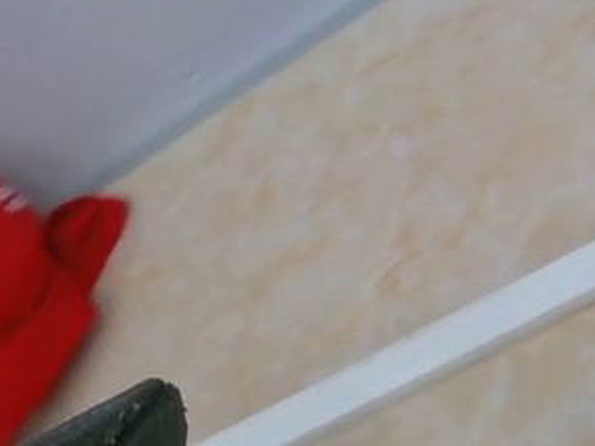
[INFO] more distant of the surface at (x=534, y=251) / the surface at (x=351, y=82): the surface at (x=351, y=82)
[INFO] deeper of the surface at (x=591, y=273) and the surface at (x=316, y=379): the surface at (x=316, y=379)
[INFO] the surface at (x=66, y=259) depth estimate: 0.52 m
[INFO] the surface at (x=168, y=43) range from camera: 0.56 m
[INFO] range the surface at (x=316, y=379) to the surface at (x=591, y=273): 0.14 m
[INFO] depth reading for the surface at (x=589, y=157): 0.40 m
